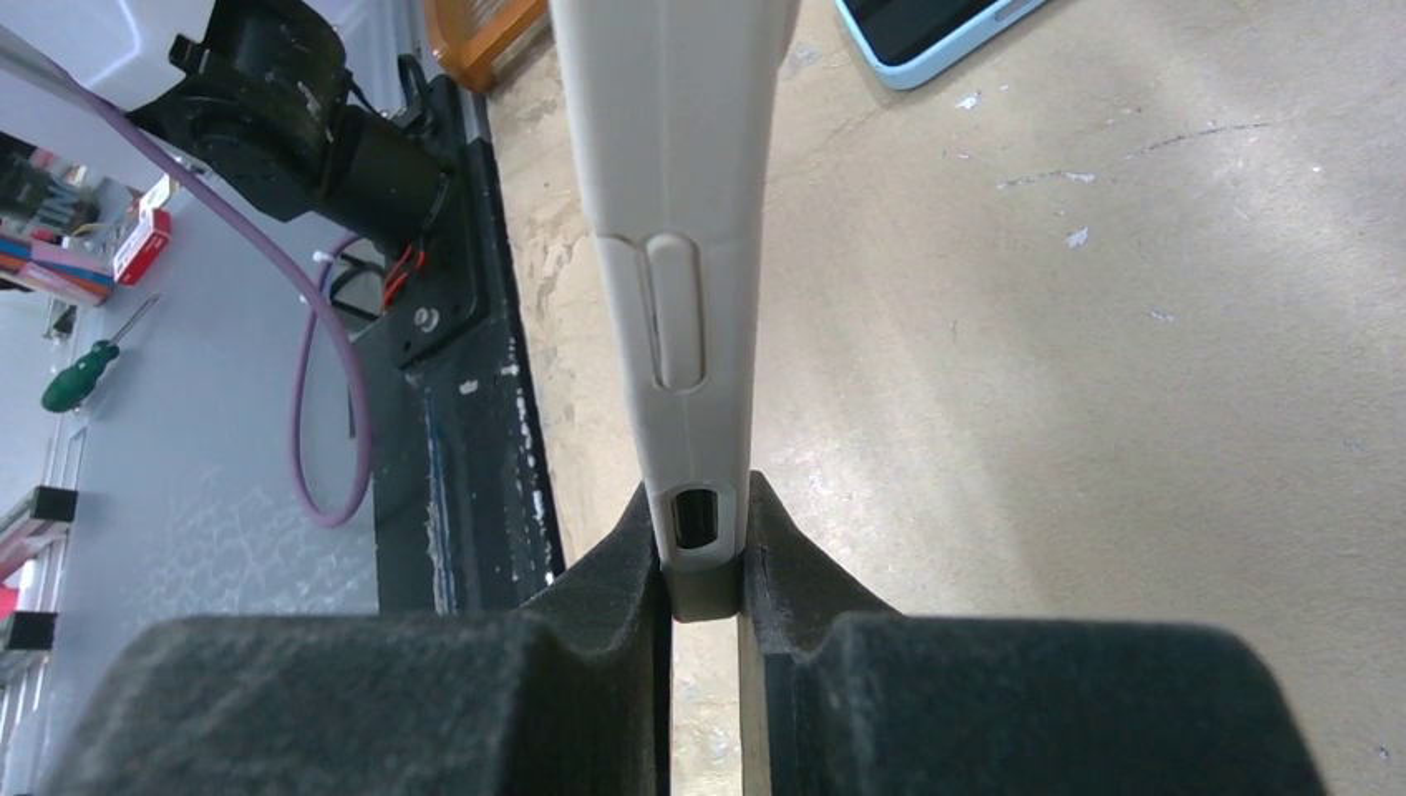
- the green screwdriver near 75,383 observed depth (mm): 648
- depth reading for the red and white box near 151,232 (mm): 660
